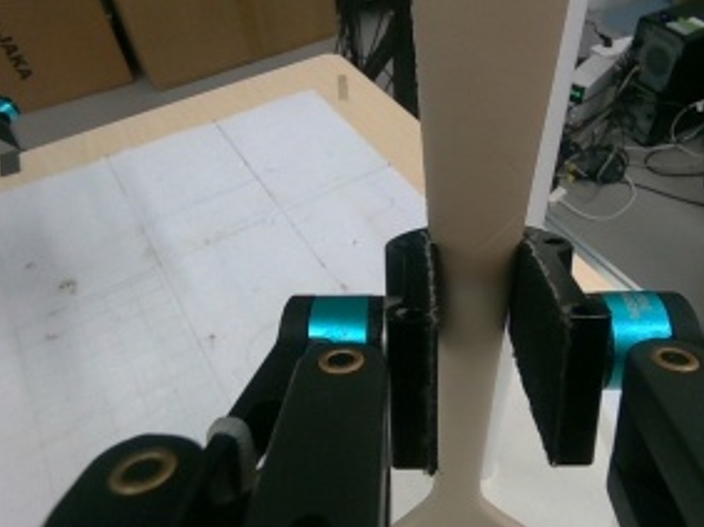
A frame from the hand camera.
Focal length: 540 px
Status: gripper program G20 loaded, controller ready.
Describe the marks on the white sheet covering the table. Fold lines and small brownish stains
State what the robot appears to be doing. Gripping a pale upright object
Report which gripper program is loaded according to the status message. The loaded gripper program is G20.
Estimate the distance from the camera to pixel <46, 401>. About 45.0 cm.
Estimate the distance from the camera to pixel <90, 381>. About 45.8 cm.
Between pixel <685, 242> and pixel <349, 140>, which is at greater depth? Pixel <685, 242>.
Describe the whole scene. A black gripper with teal bands holds a pale, upright object that flares out at the bottom. Behind it is a wooden-edged table covered with a creased white sheet. Cardboard boxes stand in the background on the left, and cables and electronic equipment lie on the floor to the right.
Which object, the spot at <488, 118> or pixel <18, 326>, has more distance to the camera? Pixel <18, 326>.
